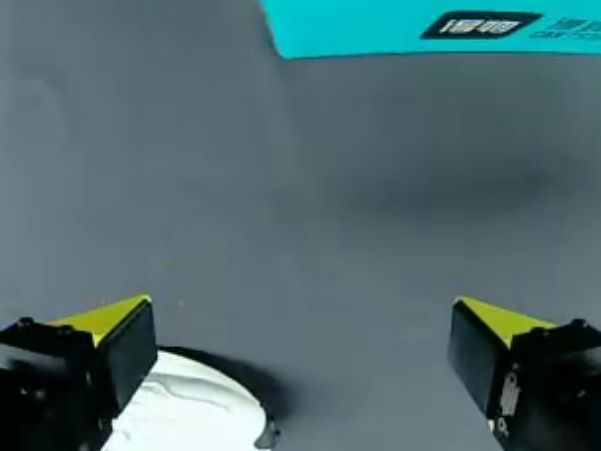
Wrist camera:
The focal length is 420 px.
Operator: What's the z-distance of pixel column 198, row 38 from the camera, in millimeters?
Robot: 250
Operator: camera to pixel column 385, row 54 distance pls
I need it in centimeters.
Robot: 25.0
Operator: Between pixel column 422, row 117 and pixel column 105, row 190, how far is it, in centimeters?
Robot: 22.8
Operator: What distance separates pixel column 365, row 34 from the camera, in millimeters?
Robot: 199
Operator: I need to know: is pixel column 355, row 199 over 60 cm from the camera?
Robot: No
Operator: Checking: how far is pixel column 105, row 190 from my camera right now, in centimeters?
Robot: 27.5
